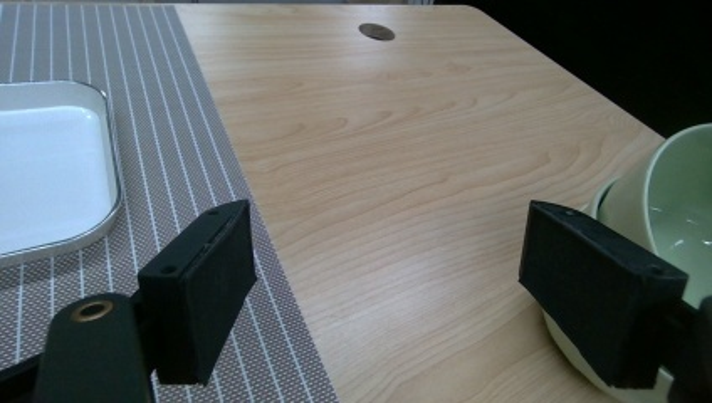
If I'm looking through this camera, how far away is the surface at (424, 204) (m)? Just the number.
0.284
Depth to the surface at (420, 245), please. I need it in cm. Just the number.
25.6
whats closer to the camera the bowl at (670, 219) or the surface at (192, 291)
surface at (192, 291)
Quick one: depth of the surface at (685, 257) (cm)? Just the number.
20.4
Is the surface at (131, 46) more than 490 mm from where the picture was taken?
Nope.
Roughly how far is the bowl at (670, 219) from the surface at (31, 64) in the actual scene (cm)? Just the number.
46.9
